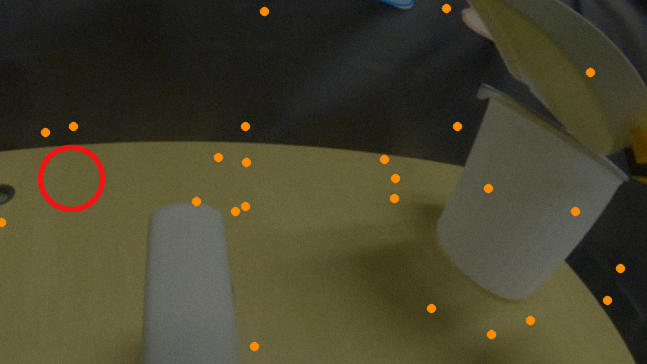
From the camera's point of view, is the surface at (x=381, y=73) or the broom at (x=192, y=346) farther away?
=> The surface at (x=381, y=73).
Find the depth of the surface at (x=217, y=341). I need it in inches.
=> Maybe 4.4 in.
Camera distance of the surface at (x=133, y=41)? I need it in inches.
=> 19.6 in, roughly.
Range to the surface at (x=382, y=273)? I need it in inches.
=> It's about 16.5 in away.
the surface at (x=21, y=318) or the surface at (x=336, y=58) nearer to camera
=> It looks like the surface at (x=21, y=318) is nearer.
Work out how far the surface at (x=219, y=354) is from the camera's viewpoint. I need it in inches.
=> 4.3 in from the camera.
